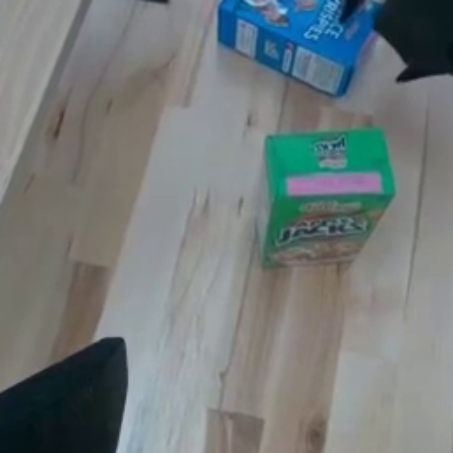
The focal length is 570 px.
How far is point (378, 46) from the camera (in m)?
0.509
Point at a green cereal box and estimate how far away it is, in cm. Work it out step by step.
Position in the image: (329, 172)
Edge pixels: (267, 201), (393, 192)
Apparent size = sqrt((393 - 267)^2 + (201 - 192)^2) = 126 px
Actual size ≈ 7.2 cm
Depth = focal length * actual size / apparent size = 570 * 7.2 / 126 = 32.6 cm
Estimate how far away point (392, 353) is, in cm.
41.6
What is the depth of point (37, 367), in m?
0.404
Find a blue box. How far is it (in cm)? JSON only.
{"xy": [281, 4], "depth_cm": 45.5}
